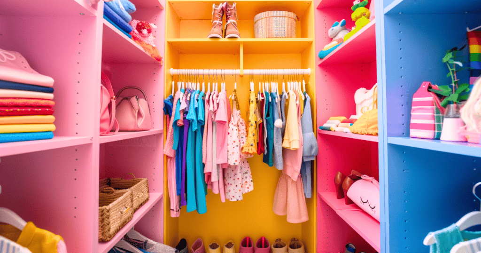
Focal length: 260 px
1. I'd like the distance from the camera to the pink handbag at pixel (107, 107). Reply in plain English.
From the viewpoint of this photo, the pink handbag at pixel (107, 107) is 1.144 metres away.
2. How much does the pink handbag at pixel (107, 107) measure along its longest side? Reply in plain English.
Taking its longest dimension, the pink handbag at pixel (107, 107) measures about 0.280 metres.
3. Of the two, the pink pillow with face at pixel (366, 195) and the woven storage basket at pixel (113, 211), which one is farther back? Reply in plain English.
When the pink pillow with face at pixel (366, 195) and the woven storage basket at pixel (113, 211) are compared by camera distance, the farther is the pink pillow with face.
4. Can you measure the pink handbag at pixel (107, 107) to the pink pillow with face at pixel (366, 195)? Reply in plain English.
The direct distance between the pink handbag at pixel (107, 107) and the pink pillow with face at pixel (366, 195) works out to 1.312 metres.
